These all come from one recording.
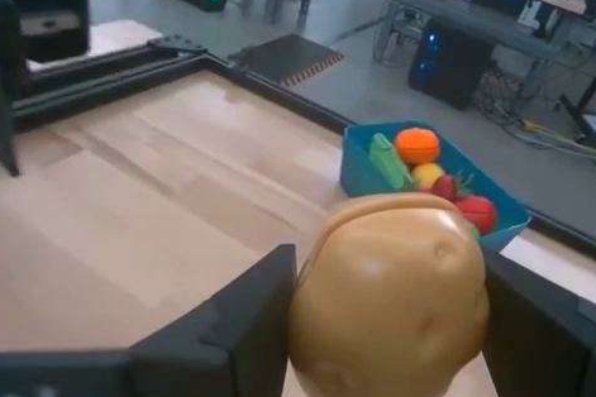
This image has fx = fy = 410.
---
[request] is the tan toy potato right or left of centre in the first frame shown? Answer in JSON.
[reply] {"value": "right"}
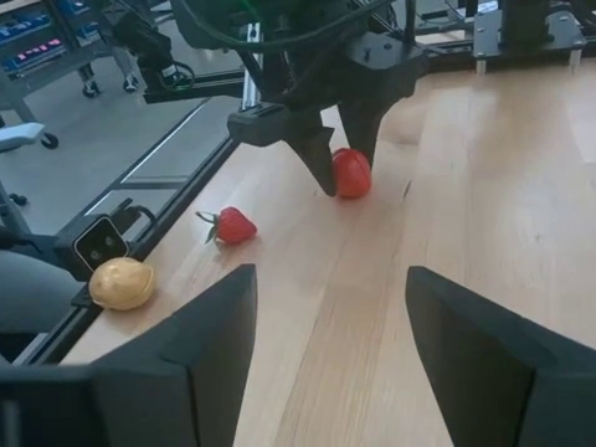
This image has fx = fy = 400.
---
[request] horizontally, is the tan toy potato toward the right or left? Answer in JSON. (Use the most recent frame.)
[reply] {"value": "left"}
